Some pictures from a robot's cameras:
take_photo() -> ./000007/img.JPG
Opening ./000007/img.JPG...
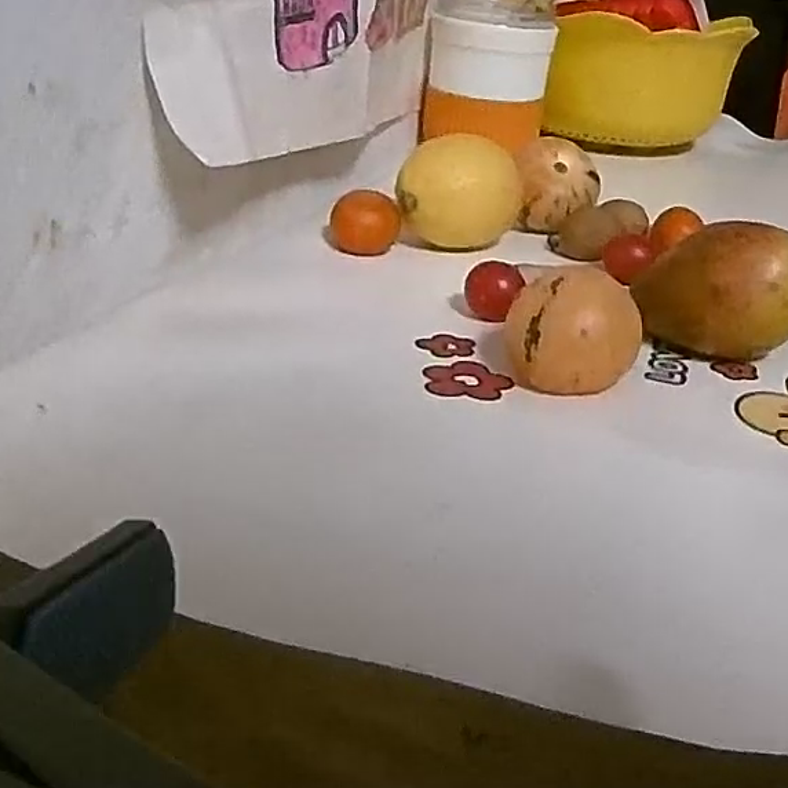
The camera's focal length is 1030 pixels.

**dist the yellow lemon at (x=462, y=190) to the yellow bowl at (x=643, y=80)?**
28.2 centimetres

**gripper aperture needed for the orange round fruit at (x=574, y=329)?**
5.0 centimetres

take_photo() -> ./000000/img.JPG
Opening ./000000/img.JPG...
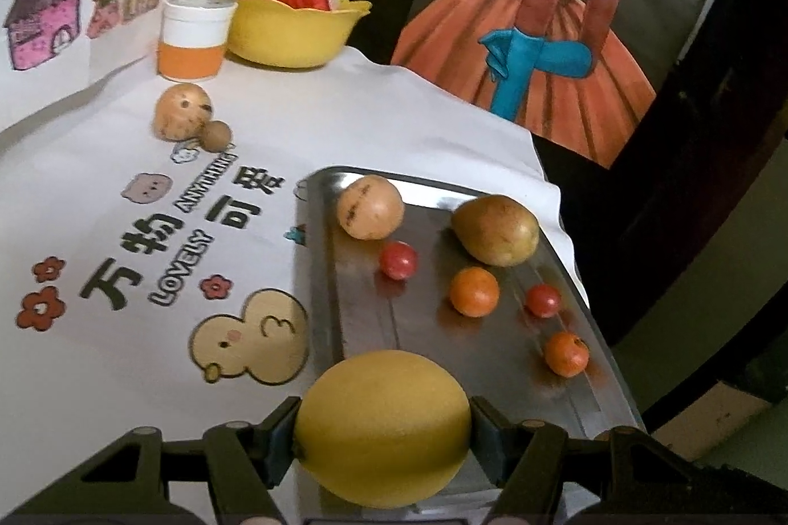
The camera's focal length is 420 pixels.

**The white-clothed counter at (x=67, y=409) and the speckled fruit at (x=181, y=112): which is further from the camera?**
the speckled fruit

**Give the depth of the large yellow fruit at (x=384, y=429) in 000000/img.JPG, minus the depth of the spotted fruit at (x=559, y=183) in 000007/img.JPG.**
-40.2 centimetres

